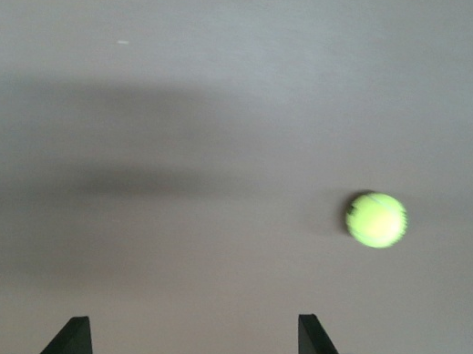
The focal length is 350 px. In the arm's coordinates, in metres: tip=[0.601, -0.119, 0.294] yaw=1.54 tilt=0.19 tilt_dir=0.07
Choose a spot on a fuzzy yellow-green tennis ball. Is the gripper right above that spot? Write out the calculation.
Fuzzy yellow-green tennis ball: at (376, 217)
Where the gripper would land: (202, 170)
Error right in the image ≈ 0.210 m
Error up in the image ≈ -0.051 m
Image right, in the arm's axes = (cos(yaw), sin(yaw)) = (cos(1.54), sin(1.54)) = (0.031, 1.000)
Image up, in the arm's axes = (-sin(yaw), cos(yaw)) = (-1.000, 0.031)
Move = error right * image right + error up * image up = 0.210 * (0.031, 1.000) + (-0.051) * (-1.000, 0.031) = (0.058, 0.208) m
Goal = tip + move = (0.601, -0.119) + (0.058, 0.208) = (0.659, 0.089) m
Distance to move = sqrt(0.058^2 + 0.208^2) = 0.216 m
Lined up (within 0.02 m)? 0.216 >= 0.02, so no
